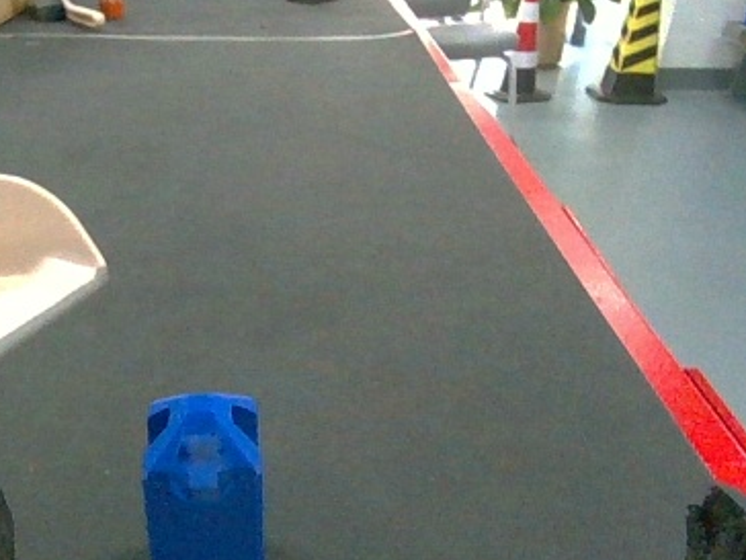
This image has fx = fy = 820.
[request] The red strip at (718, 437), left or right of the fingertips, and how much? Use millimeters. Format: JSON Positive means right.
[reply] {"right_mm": 235}
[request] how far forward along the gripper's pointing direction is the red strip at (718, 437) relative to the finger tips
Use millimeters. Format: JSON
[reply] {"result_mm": 288}
